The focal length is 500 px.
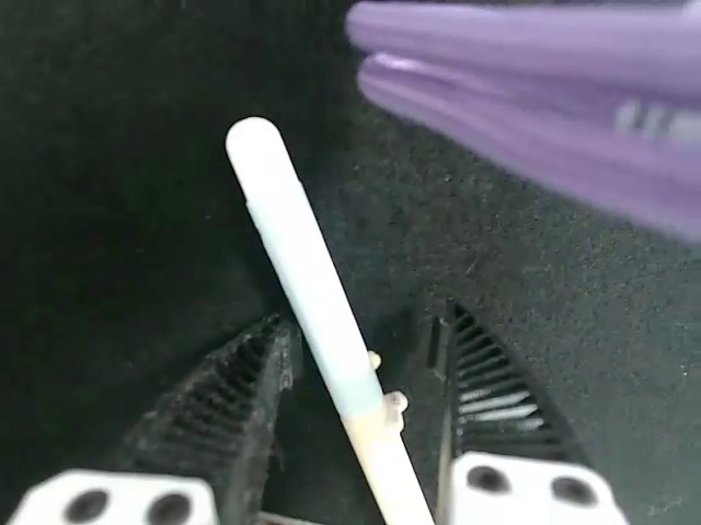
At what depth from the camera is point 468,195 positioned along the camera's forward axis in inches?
5.84

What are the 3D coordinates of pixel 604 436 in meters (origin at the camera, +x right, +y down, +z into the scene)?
(0.096, 0.067, 0.185)

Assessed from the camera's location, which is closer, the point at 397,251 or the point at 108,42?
the point at 108,42

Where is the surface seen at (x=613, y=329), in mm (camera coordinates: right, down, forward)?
(94, 25, 174)

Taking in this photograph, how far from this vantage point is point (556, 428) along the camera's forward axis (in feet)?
0.30

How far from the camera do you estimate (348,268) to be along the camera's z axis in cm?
14.1

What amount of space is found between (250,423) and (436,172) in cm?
8.6

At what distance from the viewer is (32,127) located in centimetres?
11.2

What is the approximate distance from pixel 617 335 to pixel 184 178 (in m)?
0.15

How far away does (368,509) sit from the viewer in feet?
0.54

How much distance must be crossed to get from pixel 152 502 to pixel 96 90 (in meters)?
0.09

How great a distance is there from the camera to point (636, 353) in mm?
179

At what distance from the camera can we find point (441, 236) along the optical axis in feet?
0.49

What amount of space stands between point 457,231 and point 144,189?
0.289 feet

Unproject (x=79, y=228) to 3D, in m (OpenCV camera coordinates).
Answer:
(-0.063, -0.007, 0.119)

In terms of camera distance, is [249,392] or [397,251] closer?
[249,392]

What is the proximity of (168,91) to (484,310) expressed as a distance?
11.1 cm

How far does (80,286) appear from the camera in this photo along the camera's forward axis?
0.400 feet

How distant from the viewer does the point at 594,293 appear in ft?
0.55

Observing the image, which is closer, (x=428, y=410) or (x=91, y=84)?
(x=91, y=84)

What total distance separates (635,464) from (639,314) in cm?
6.4
